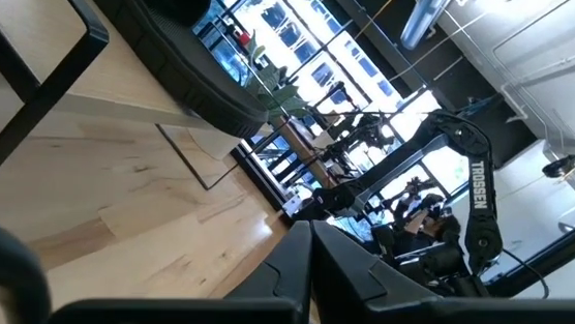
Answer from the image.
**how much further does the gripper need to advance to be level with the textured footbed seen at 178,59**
0.138 metres

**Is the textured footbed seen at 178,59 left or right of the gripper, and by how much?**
left: 0.080 metres

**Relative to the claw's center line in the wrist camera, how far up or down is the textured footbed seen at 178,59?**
up: 0.053 metres

